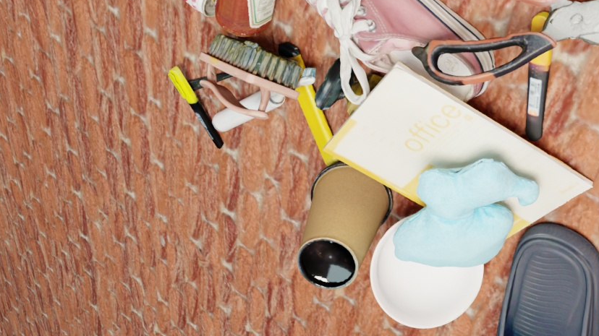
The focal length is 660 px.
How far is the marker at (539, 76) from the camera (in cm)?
56.4
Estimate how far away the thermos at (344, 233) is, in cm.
69.8
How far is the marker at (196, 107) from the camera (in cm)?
85.3
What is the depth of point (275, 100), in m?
0.742
